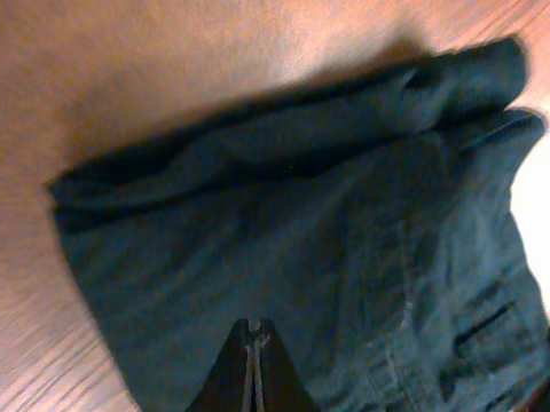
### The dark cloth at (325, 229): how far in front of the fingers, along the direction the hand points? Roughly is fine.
12 cm

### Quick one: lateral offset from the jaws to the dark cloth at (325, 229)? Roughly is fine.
Right 4 cm

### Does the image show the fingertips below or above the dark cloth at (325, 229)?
Below

